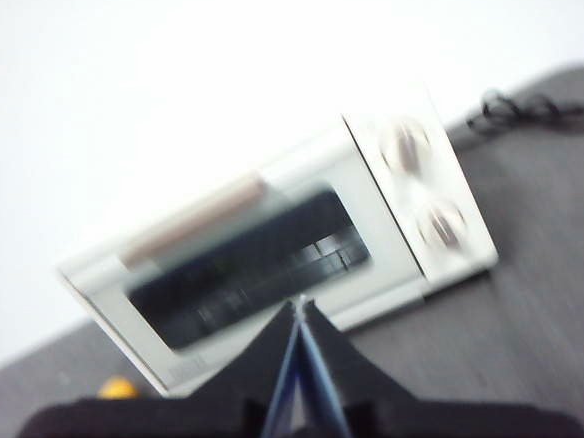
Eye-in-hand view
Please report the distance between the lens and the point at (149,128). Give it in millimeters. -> 793 millimeters.
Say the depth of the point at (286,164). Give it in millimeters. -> I'd say 362 millimeters.
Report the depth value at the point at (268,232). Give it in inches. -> I'd say 15.4 inches.
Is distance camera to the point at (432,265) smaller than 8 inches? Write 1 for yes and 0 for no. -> 0
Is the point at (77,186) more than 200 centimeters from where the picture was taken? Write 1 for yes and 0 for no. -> 0
